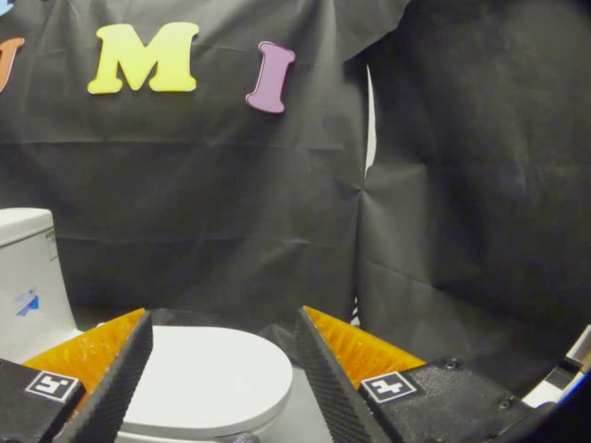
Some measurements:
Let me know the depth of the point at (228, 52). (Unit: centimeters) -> 83.8 centimeters
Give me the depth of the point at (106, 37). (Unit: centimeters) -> 63.8 centimeters
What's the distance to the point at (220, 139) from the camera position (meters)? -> 0.946 meters
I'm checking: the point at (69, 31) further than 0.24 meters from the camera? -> Yes
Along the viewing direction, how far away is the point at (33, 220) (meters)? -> 0.380 meters
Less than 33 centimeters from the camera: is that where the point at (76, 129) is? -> No
